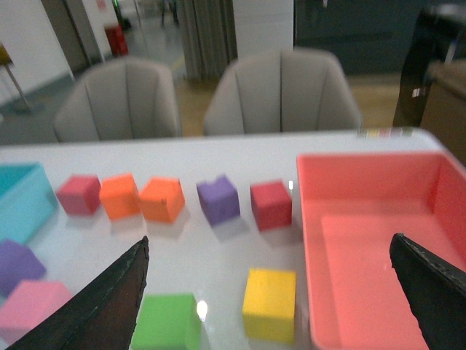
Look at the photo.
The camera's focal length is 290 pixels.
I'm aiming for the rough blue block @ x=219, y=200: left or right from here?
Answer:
left
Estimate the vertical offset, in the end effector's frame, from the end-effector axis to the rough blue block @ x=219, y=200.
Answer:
0.215 m down
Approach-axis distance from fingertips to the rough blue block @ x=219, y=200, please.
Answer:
0.342 m
